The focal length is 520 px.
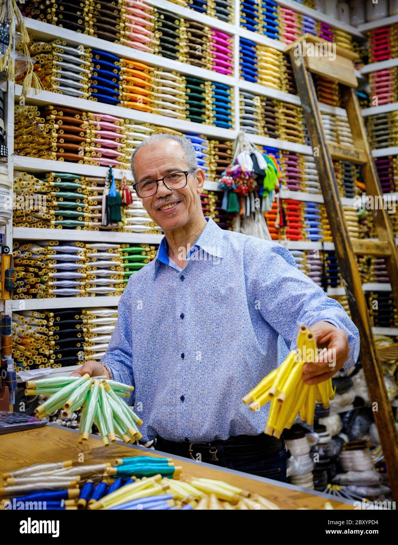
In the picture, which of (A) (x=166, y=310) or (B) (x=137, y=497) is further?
(A) (x=166, y=310)

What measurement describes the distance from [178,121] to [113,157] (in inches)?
26.8

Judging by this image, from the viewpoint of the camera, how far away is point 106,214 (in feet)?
11.7

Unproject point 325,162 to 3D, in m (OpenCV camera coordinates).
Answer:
(1.11, -0.96, 4.57)

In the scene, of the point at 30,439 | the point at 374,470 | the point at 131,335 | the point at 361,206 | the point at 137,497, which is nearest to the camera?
the point at 137,497

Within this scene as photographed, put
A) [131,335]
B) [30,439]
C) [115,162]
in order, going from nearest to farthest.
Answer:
[30,439] < [131,335] < [115,162]

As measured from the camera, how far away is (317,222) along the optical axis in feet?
17.1

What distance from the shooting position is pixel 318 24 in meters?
5.41

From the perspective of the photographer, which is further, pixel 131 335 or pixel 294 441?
pixel 294 441

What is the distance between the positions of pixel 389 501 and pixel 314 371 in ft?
11.6

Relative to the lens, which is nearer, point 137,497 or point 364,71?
point 137,497

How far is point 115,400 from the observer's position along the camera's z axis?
168 cm

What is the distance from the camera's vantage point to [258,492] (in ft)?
4.33

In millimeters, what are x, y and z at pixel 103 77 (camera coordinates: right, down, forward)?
(-670, -1369, 3676)

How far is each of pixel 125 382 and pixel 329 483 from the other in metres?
3.03

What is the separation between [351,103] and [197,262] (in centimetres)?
399

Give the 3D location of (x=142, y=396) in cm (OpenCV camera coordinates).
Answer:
(-23, 50, 209)

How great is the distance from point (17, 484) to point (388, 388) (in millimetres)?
4164

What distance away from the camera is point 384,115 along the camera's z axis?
5.63 m

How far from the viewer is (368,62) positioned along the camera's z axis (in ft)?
19.0

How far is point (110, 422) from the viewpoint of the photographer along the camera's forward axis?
1571 millimetres

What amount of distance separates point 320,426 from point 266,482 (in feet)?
10.5

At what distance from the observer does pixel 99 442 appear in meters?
1.82
